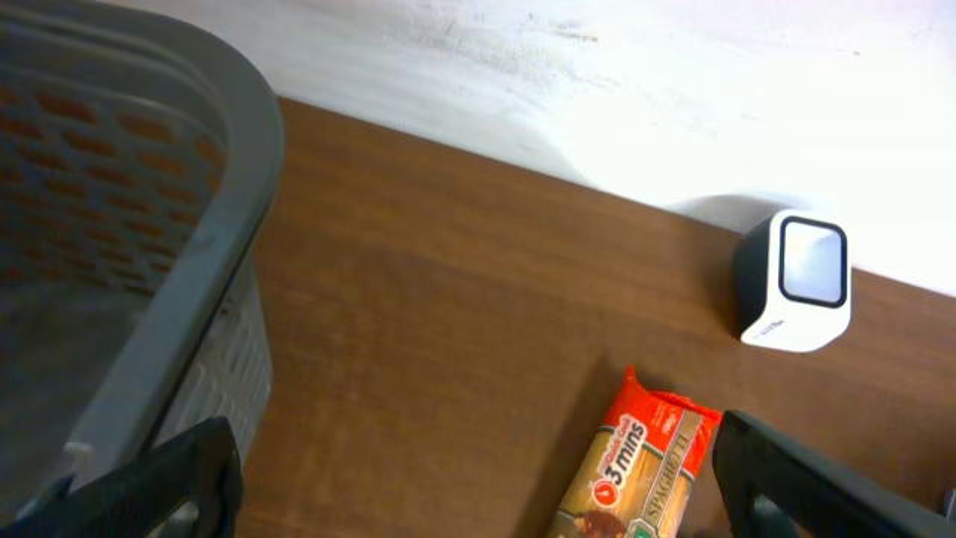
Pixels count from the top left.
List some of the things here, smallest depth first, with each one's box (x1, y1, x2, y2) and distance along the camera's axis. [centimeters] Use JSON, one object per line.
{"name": "gray plastic basket", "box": [0, 0, 284, 523], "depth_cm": 24.7}
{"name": "red food packet", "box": [547, 366, 721, 538], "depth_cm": 38.2}
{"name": "white and black speaker", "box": [733, 209, 851, 353], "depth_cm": 46.8}

